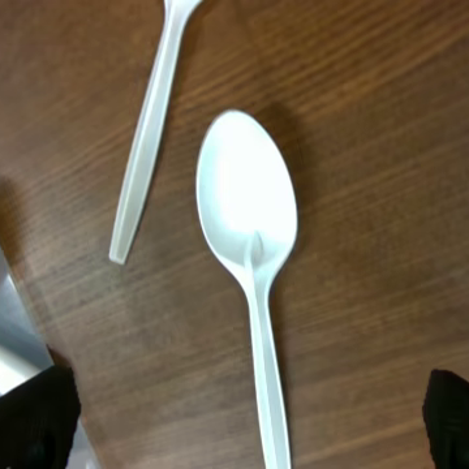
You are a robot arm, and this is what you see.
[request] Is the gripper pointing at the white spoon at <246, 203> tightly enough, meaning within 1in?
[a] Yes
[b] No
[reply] a
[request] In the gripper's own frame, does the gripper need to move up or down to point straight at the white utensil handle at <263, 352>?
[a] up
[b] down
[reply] b
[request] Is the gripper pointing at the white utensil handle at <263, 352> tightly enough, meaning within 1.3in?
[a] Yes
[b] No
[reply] b
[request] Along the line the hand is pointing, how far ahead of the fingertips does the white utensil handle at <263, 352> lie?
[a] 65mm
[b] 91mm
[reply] a
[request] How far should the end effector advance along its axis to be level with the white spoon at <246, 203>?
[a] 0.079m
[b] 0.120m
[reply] a
